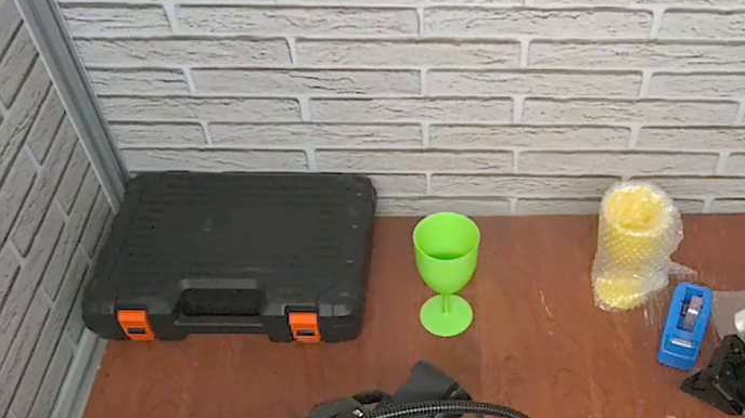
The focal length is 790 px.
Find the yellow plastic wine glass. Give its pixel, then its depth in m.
(634, 217), 1.053 m
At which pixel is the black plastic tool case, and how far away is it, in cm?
(198, 252), 110.5 cm
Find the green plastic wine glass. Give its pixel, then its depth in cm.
(446, 245), 103.3 cm
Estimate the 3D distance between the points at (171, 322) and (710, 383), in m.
0.682
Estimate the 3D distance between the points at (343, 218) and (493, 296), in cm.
24.4
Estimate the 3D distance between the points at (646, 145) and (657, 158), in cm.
3.0
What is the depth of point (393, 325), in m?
1.104
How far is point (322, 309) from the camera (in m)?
1.029
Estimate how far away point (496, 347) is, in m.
1.089
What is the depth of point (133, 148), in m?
1.170
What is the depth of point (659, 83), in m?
1.084
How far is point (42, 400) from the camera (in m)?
1.025
